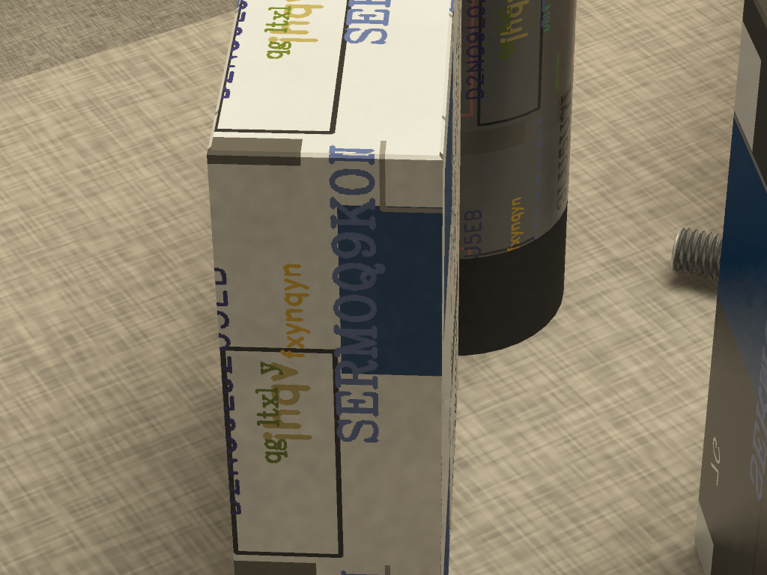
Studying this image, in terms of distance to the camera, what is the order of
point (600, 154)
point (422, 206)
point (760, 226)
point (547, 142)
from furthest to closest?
point (600, 154), point (547, 142), point (760, 226), point (422, 206)

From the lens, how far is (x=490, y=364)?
0.80m

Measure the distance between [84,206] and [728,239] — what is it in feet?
0.98

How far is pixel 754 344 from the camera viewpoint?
0.63 meters

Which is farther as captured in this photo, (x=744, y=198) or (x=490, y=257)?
(x=490, y=257)

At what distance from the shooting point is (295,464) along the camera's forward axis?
1.993 ft

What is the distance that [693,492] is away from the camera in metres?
0.75

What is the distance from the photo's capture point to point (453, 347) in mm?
708

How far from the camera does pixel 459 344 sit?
0.80 meters

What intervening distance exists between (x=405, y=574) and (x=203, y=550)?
0.384ft

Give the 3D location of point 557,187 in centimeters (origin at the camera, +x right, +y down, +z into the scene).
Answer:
(5.6, -3.2, 78.4)

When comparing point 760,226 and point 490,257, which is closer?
point 760,226

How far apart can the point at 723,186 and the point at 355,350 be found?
32.5 cm

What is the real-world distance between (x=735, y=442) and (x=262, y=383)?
5.75 inches

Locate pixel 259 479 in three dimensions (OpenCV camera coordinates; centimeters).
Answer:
(-3.1, 4.8, 61.1)

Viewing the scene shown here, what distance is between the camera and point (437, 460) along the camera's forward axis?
60.4cm

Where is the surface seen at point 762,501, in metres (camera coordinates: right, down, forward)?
(0.100, 0.056, 0.638)

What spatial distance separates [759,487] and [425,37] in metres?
0.15

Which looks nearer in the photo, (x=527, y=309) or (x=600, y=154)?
(x=527, y=309)

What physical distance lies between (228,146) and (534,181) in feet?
0.76

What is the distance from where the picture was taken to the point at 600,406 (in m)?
0.78

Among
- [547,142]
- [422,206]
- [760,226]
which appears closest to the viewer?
[422,206]

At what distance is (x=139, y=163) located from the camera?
89.3 centimetres
